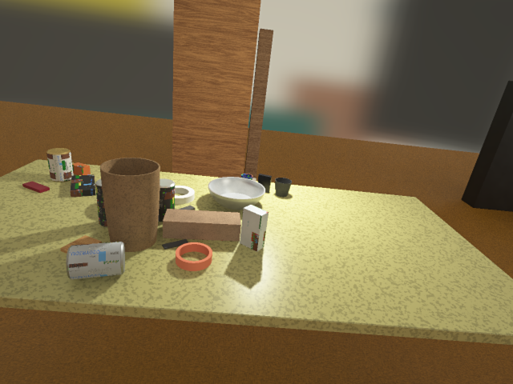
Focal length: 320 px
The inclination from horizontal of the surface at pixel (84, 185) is 0°.
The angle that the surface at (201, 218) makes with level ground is 1°.
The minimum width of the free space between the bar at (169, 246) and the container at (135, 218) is 2.3 centimetres.
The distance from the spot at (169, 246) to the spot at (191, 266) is 12.0 centimetres.
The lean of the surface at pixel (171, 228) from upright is 0°.
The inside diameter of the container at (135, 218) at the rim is 13.2 centimetres.
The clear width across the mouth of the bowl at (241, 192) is 19.8 centimetres.
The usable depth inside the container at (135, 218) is 20.6 centimetres.
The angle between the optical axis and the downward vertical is 67°.
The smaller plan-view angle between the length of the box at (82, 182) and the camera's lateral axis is 64°.
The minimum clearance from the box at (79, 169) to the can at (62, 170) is 2.0 centimetres.
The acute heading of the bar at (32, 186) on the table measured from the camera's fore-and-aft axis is 69°.
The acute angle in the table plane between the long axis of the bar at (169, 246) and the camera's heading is 53°.
